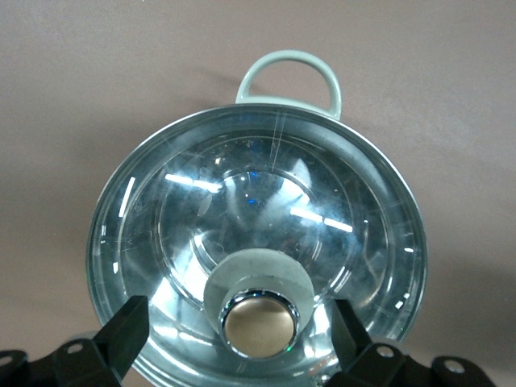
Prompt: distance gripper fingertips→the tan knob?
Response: about 1.3 cm

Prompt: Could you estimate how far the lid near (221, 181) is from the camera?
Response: about 26.1 cm

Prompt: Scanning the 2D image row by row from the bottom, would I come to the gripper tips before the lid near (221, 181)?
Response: yes

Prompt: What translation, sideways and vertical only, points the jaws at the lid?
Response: left: 2.3 cm, up: 6.7 cm

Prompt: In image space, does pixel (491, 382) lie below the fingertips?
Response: yes

